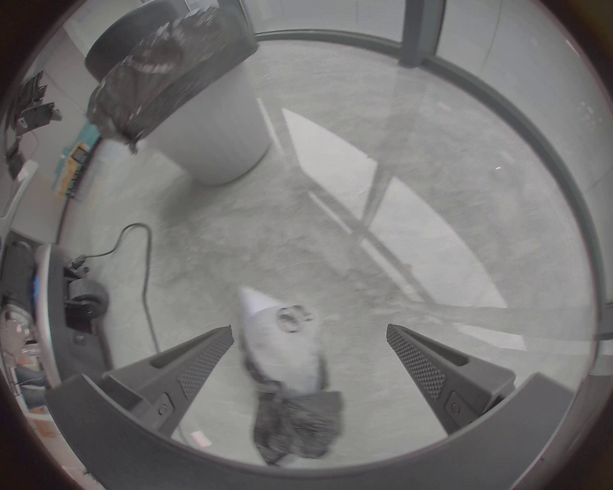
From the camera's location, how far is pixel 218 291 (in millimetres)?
219

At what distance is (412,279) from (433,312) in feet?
0.174

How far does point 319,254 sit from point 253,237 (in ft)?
0.337

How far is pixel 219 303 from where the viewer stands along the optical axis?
0.699 feet

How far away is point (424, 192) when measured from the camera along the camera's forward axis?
0.720ft

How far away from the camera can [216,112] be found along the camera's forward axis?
0.519ft

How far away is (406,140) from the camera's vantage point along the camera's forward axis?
0.799 ft

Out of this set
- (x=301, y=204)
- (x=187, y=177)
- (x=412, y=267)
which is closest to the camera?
(x=412, y=267)

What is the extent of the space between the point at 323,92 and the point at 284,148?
0.222 meters

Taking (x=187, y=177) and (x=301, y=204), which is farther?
(x=187, y=177)

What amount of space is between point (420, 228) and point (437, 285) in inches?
3.33

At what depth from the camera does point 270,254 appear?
0.227m

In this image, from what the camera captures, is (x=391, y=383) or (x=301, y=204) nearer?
(x=391, y=383)

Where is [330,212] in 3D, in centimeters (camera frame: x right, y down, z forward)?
(3.5, -4.7, 23.6)

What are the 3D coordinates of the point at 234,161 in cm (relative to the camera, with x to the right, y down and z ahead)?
(-11.8, -13.8, 24.1)

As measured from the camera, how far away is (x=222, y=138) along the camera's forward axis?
0.196 meters

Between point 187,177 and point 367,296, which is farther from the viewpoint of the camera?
point 187,177

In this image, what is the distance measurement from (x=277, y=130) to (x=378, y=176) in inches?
8.99

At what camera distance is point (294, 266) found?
21.7 cm

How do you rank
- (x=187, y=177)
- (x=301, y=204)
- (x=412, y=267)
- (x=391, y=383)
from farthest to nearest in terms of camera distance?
(x=187, y=177)
(x=301, y=204)
(x=412, y=267)
(x=391, y=383)

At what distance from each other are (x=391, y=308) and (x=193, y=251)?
313mm

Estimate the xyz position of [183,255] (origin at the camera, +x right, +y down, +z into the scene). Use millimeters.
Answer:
(-218, 17, 251)

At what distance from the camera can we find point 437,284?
0.611 feet
